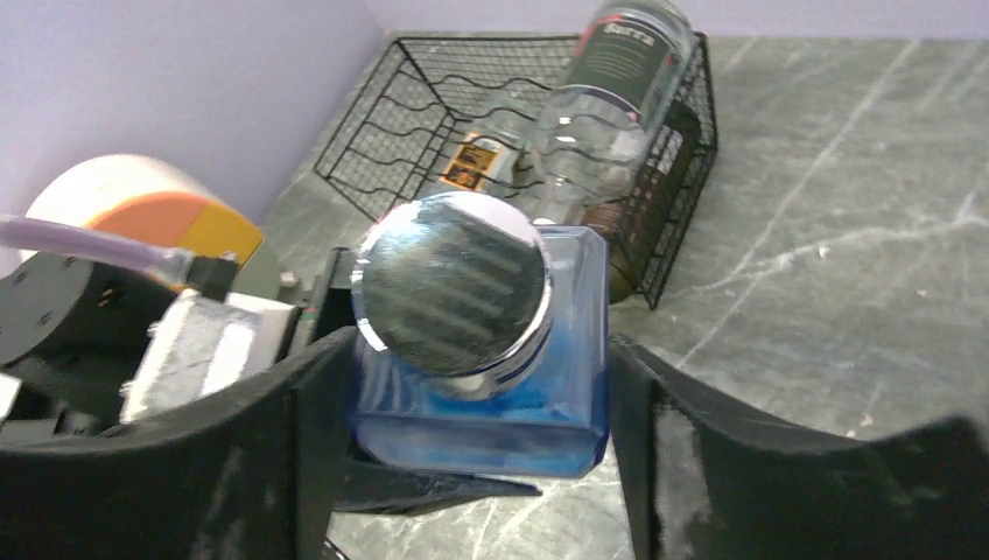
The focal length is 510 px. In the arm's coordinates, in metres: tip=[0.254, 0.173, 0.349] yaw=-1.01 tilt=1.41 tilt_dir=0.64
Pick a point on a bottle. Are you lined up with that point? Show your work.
Bottle: at (482, 286)
Spot straight below the gripper: (484, 341)
Error right in the picture ≈ 0.018 m
Error up in the picture ≈ -0.005 m, after correcting for the viewing angle (in raw pixels, the point is above the landing spot)
Picture right, in the arm's axes = (cos(yaw), sin(yaw)) = (cos(-1.01), sin(-1.01)) = (0.532, -0.847)
Picture up, in the arm's axes = (-sin(yaw), cos(yaw)) = (0.847, 0.532)
Move = error right × picture right + error up × picture up = 0.018 × (0.532, -0.847) + (-0.005) × (0.847, 0.532) = (0.005, -0.018) m
New position = tip + move = (0.254, 0.173) + (0.005, -0.018) = (0.259, 0.155) m
Distance to move = √(0.005² + (-0.018)²) = 0.019 m
Lined up (within 0.02 m)? 0.019 < 0.02, so yes
